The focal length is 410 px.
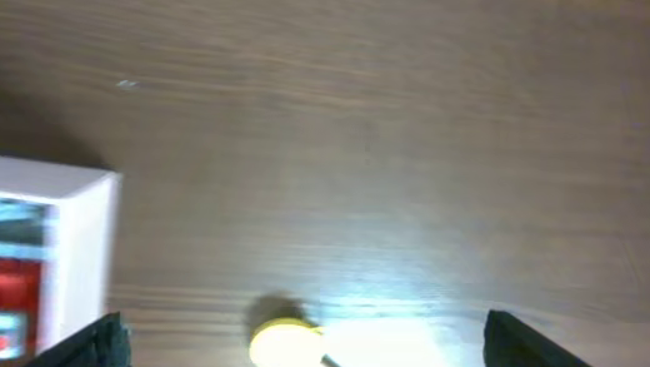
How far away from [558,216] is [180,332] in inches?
13.00

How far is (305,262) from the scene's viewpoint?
310mm

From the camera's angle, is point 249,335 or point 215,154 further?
point 249,335

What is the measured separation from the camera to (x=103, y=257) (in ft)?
0.861

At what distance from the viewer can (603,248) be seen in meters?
0.388

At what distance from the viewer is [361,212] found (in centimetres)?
31.7

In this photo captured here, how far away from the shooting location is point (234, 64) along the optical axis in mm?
275

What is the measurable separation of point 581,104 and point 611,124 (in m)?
0.038

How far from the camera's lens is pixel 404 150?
1.046 feet

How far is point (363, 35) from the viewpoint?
29.7 cm

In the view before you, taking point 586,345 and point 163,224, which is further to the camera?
point 586,345

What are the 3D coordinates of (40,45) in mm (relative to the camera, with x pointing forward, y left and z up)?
(241, 178, 86)

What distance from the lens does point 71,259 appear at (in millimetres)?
193

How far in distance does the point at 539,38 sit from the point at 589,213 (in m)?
0.162

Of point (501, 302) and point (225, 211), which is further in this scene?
point (501, 302)

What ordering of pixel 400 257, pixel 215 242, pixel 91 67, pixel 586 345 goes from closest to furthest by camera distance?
pixel 91 67, pixel 215 242, pixel 400 257, pixel 586 345

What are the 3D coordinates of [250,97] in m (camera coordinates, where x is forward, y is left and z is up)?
(0.281, 0.052, 0.060)

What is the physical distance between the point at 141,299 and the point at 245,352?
0.088m

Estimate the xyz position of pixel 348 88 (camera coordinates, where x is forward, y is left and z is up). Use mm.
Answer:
(299, -16, 69)

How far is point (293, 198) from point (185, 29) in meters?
0.137

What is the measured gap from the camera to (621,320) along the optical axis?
0.408m

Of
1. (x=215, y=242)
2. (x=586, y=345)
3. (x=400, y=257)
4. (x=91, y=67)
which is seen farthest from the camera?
(x=586, y=345)

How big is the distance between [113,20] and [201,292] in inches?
7.64
